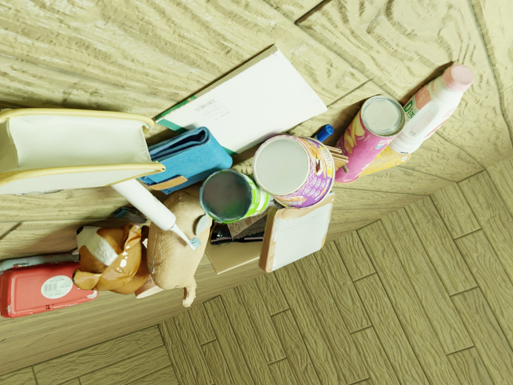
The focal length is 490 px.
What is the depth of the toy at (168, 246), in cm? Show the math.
Edge pixels: (191, 188), (167, 290)
Physical size across the line of sight ≈ 16.6 cm
Apparent size = √((191 − 167)² + (290 − 188)²) = 105 px
Depth = focal length × physical size ÷ apparent size = 490 × 16.6 ÷ 105 = 77.5 cm
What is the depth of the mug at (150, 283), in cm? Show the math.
Edge pixels: (144, 239), (161, 291)
Physical size across the line of sight ≈ 10.7 cm
Apparent size = √((161 − 144)² + (291 − 239)²) = 55 px
Depth = focal length × physical size ÷ apparent size = 490 × 10.7 ÷ 55 = 95.3 cm
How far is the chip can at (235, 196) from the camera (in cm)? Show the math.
Edge pixels: (199, 198), (272, 199)
Physical size across the line of sight ≈ 10.8 cm
Apparent size = √((272 − 199)² + (199 − 198)²) = 73 px
Depth = focal length × physical size ÷ apparent size = 490 × 10.8 ÷ 73 = 72.5 cm
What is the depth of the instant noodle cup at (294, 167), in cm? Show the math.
Edge pixels: (252, 169), (336, 169)
Physical size across the line of sight ≈ 12.0 cm
Apparent size = 336 − 252 = 84 px
Depth = focal length × physical size ÷ apparent size = 490 × 12.0 ÷ 84 = 70.0 cm
